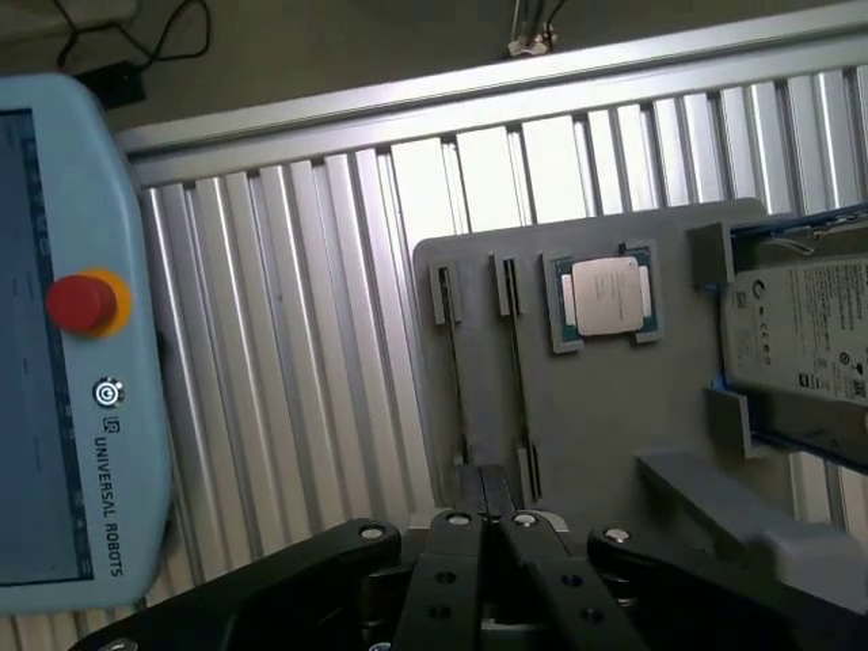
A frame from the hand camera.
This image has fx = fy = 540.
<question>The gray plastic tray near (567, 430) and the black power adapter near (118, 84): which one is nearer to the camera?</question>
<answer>Closer: the gray plastic tray</answer>
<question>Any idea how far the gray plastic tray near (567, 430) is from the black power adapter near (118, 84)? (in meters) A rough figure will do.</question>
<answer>I get 1.29 m.</answer>
